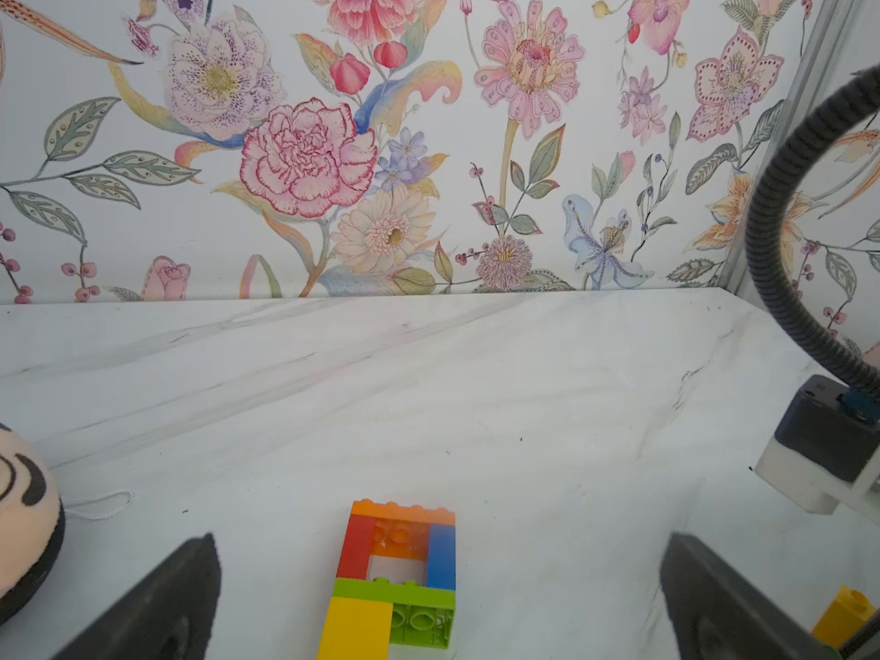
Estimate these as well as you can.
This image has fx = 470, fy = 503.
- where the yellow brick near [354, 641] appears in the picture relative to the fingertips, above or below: below
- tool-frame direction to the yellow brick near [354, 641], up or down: down
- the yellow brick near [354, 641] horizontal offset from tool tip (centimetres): 4.1 to the left
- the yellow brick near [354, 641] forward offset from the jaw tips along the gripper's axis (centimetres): 6.2
